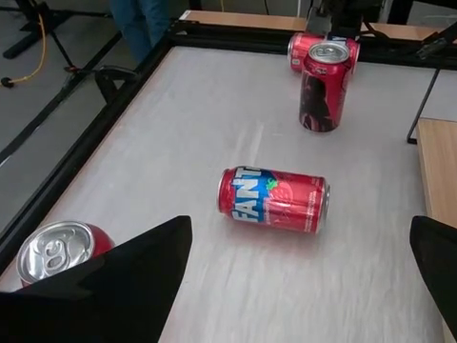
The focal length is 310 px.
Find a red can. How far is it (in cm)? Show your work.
Position in the image: (326, 74)
Edge pixels: (320, 132), (329, 41)
Span in the image = √((329 − 320)² + (132 − 41)²) = 91 px
Real span ≈ 12.6 cm
Distance = focal length × real span / span in the image = 310 × 12.6 / 91 = 42.9 cm
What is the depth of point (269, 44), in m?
0.629
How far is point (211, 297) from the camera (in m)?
0.328
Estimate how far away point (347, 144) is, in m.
0.467
